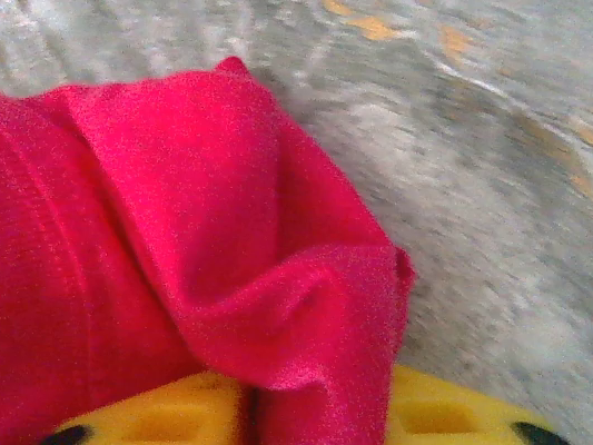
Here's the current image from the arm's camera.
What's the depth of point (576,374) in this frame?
Around 0.083 meters.
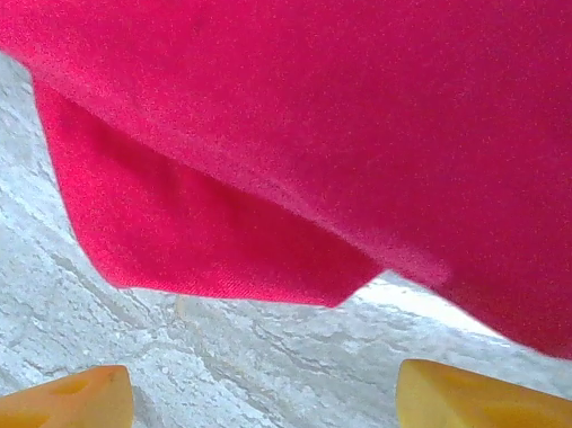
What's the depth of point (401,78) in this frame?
Around 0.089 meters.
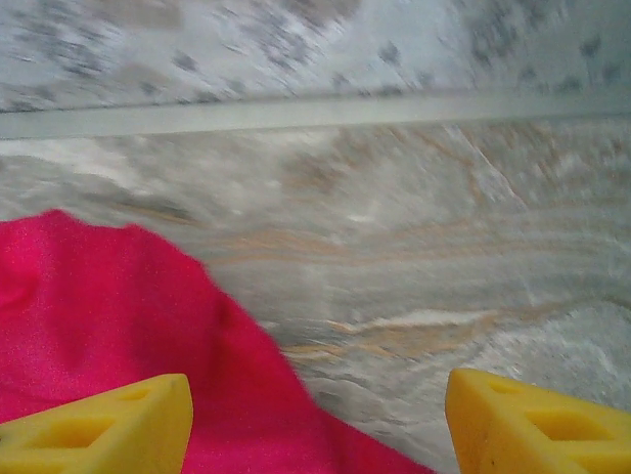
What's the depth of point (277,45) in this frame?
Around 0.216 meters.
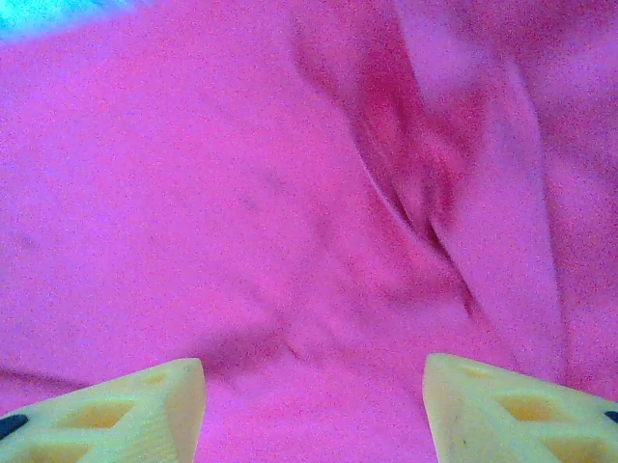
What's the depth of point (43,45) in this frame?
Around 0.261 meters.
